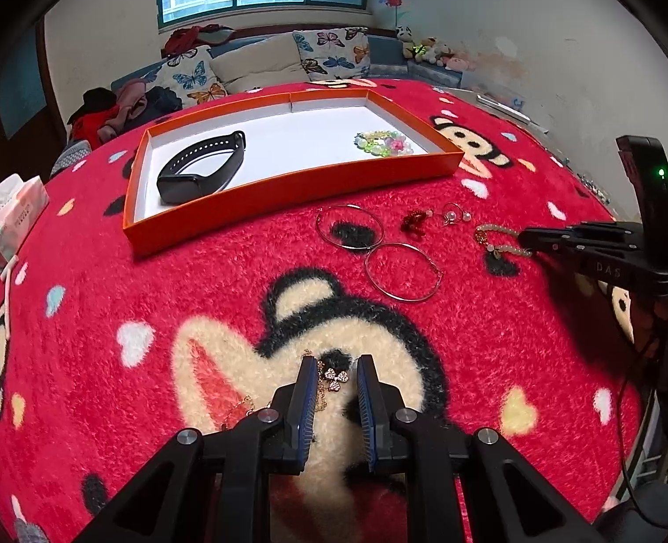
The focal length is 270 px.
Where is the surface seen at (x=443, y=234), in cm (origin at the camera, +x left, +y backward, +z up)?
(-8.5, -19.8, 3.0)

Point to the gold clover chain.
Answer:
(334, 377)

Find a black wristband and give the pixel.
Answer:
(202, 169)

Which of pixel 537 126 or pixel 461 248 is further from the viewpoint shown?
pixel 537 126

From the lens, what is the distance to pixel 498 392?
121 millimetres

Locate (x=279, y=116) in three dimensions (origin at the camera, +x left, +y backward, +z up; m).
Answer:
(0.069, -0.299, 0.198)

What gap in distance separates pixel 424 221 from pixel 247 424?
0.186m

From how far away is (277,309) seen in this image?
145mm

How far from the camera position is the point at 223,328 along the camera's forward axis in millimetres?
136

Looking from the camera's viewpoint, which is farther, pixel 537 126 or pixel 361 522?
pixel 537 126

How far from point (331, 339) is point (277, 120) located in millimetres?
278

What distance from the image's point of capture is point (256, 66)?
129.0 centimetres

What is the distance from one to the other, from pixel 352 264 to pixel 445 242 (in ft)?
0.260

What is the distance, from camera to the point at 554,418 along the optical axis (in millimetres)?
108

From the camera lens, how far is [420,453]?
0.185 ft

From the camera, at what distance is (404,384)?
0.407 feet

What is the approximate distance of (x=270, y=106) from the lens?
0.289 m

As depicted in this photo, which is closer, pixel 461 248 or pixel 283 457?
pixel 283 457

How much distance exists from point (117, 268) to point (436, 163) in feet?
0.927
